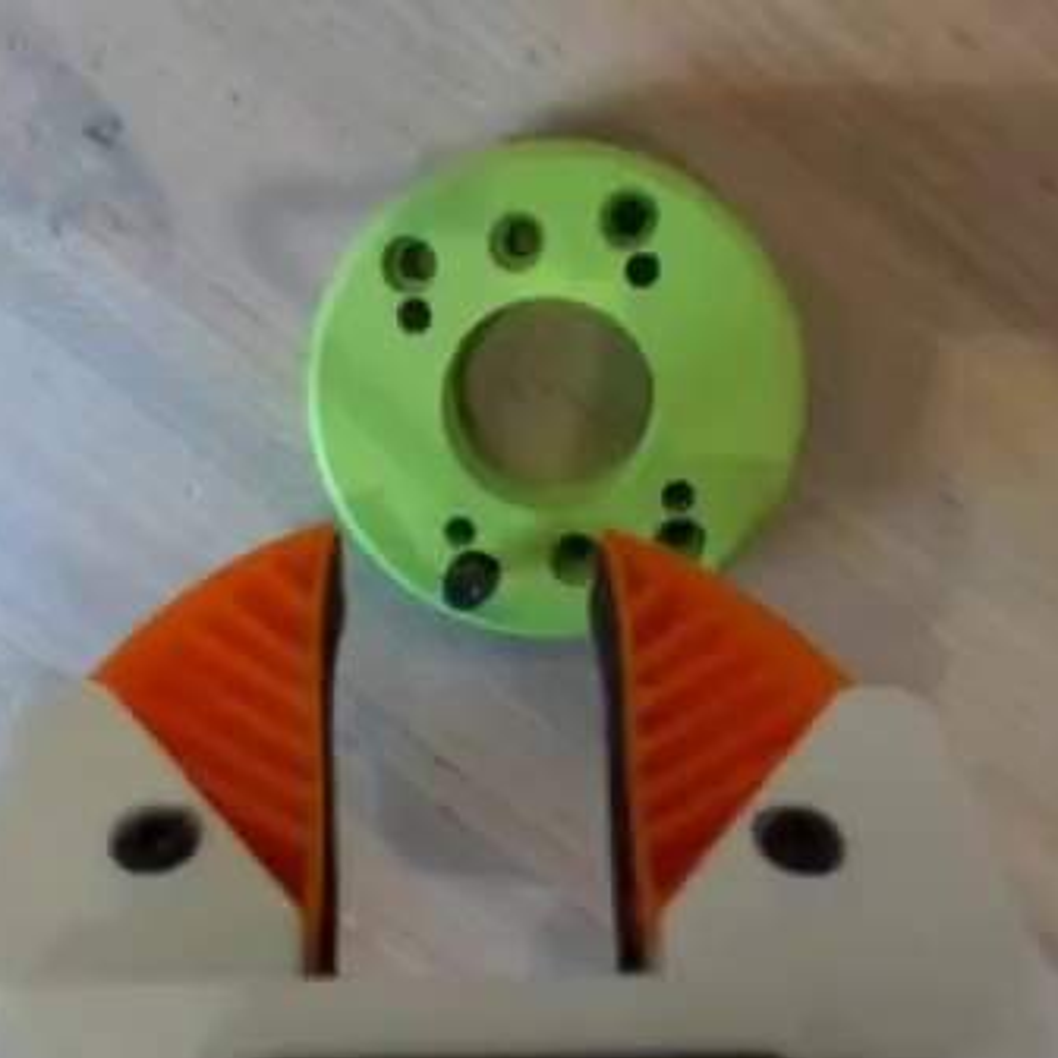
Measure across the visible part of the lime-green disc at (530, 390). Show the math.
Real size ≈ 9.0 cm
Edges: (331, 490), (773, 269)
Apparent size = √((773 − 331)² + (490 − 269)²) = 494 px
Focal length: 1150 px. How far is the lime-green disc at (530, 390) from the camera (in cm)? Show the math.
Depth = focal length × real size / apparent size = 1150 × 9.0 / 494 = 21.0 cm
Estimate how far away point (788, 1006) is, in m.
0.12
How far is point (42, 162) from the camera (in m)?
0.23
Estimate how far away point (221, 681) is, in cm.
16.8
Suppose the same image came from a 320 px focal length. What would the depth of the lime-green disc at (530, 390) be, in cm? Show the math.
Depth = focal length × real size / apparent size = 320 × 9.0 / 494 = 5.8 cm
